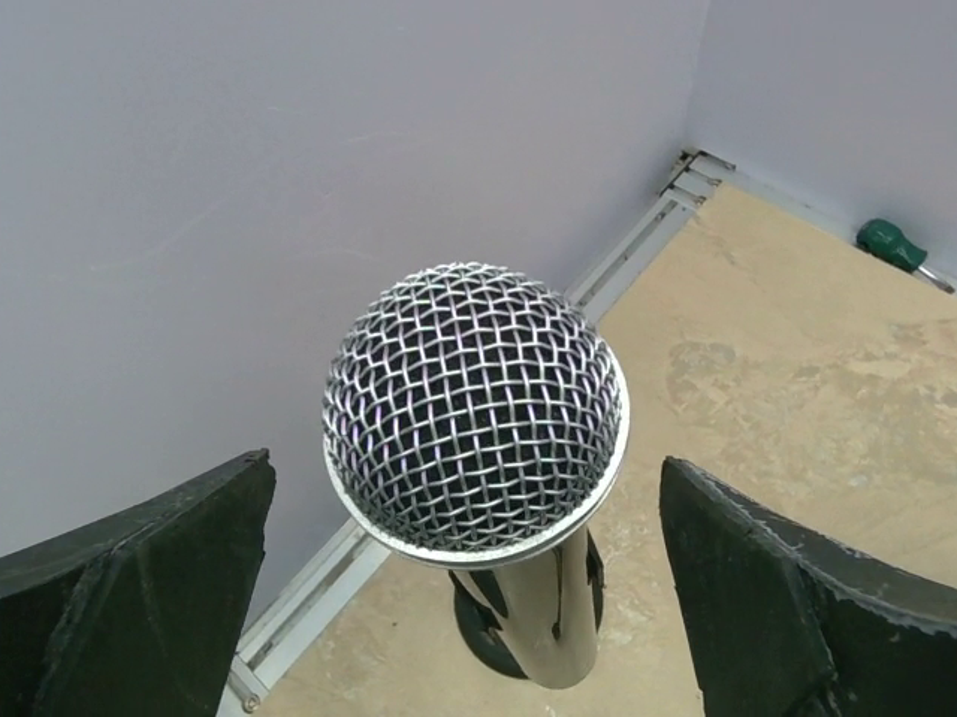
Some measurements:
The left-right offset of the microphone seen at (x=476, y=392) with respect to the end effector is 0.4 centimetres to the right.
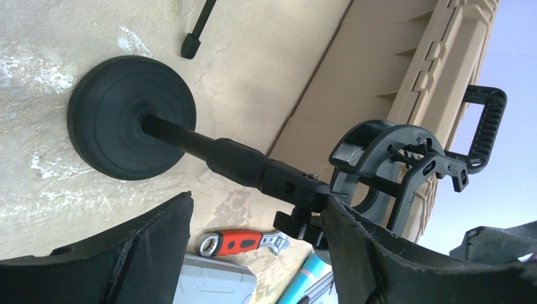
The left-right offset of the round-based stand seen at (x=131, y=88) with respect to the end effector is 10.9 centimetres to the left.
